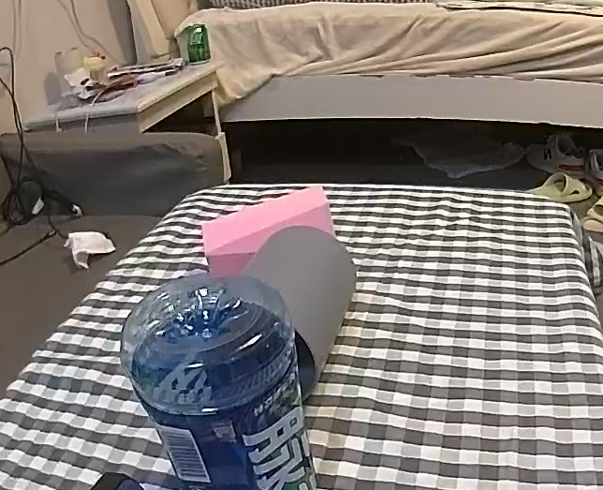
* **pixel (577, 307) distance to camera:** 36.7 cm
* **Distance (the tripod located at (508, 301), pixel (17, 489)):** Not in this picture
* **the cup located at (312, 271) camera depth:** 33.7 cm
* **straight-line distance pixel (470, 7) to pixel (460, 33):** 9.6 cm
